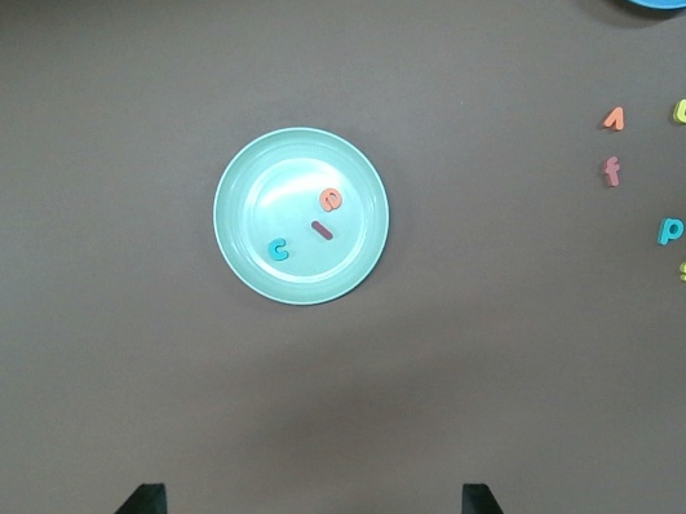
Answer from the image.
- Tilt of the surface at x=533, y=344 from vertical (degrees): 90
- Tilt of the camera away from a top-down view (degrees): 4
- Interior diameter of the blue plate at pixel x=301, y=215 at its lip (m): 0.19
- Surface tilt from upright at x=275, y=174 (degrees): 85
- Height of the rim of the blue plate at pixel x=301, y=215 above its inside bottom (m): 0.02
